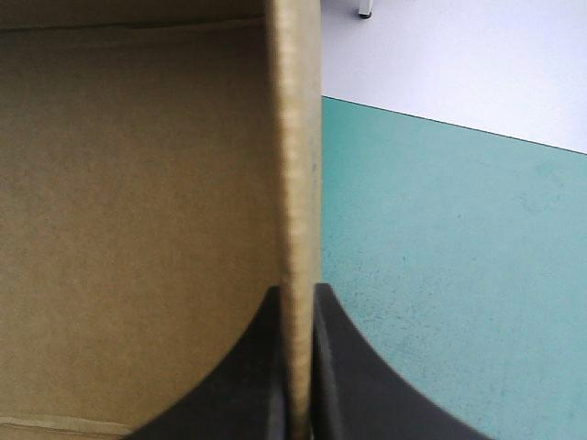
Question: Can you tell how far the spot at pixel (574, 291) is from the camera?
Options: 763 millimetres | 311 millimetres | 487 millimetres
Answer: 487 millimetres

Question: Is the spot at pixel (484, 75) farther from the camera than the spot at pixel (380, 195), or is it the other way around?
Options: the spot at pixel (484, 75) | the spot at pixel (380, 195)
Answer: the spot at pixel (484, 75)

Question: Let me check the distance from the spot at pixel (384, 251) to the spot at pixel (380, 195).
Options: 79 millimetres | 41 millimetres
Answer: 79 millimetres

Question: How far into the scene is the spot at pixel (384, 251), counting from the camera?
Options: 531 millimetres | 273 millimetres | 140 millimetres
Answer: 531 millimetres

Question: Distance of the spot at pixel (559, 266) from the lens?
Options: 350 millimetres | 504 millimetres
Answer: 504 millimetres

